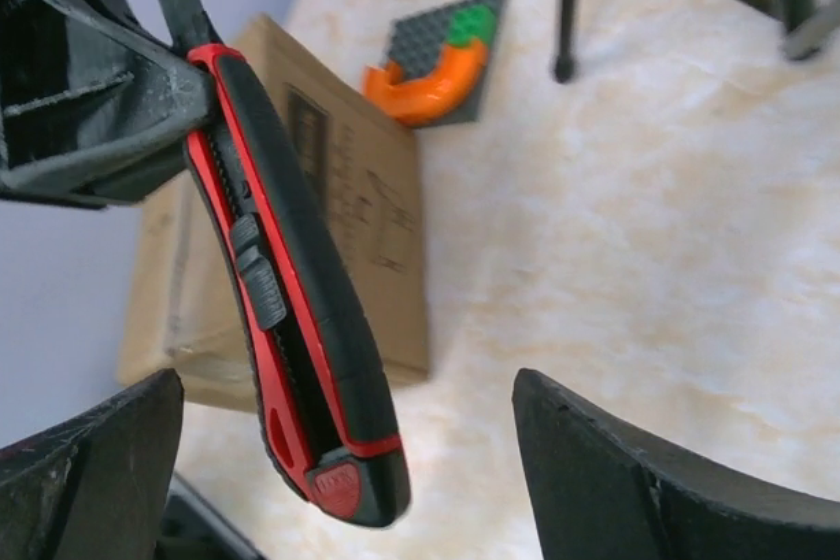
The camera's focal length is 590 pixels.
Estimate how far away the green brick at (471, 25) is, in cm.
51.1
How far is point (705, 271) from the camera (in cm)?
35.9
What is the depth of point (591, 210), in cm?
41.9
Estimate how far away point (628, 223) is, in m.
0.400
